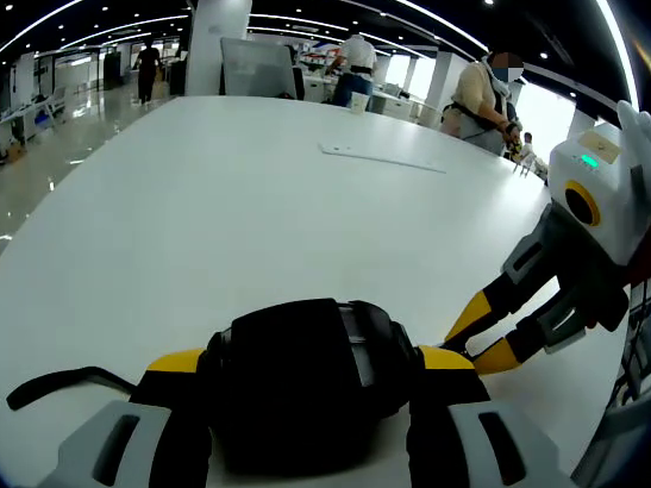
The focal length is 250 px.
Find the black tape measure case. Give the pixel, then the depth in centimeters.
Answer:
(300, 411), 6.5 centimeters

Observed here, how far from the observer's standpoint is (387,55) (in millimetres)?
4958

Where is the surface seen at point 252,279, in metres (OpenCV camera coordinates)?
(-0.057, 0.028, 0.193)

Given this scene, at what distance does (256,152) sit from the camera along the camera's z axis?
0.39 m

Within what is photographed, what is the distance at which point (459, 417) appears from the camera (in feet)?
0.18

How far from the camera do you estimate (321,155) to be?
1.457 ft

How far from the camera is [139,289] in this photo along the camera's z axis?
15.4 cm

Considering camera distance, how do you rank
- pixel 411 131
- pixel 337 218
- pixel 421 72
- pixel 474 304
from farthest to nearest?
pixel 421 72 → pixel 411 131 → pixel 337 218 → pixel 474 304

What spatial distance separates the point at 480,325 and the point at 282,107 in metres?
0.84

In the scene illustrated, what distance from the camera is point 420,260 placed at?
0.852 ft

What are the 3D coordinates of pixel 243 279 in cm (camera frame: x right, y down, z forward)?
(-6.4, 2.8, 19.0)

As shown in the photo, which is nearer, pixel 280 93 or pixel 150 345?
pixel 150 345

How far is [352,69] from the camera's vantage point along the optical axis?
6.050 feet

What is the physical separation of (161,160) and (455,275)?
0.43m

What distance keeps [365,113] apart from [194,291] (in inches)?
41.90

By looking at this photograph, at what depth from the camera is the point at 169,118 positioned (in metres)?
0.51

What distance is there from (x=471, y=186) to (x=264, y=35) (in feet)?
21.72

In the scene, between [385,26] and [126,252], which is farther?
[385,26]
